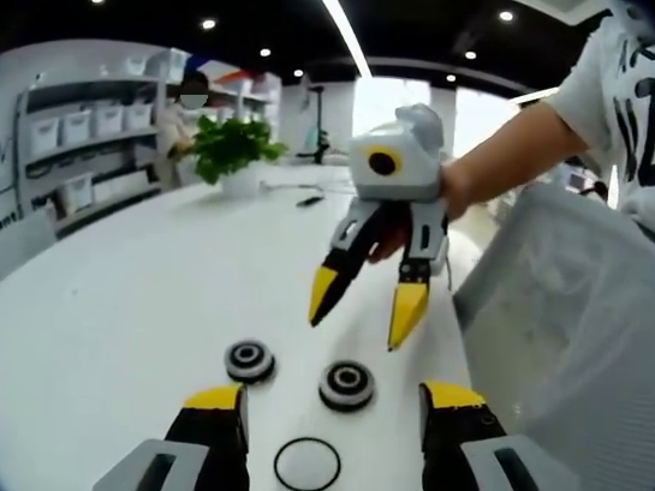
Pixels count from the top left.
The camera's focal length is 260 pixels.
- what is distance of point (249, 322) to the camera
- Around 25.7 cm.
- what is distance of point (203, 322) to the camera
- Around 25.2 cm.
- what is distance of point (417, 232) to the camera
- Around 19.7 cm.
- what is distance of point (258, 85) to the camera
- Around 353.0 cm.
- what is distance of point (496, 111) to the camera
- Around 360.1 cm.
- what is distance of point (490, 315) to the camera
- Around 24.9 cm.
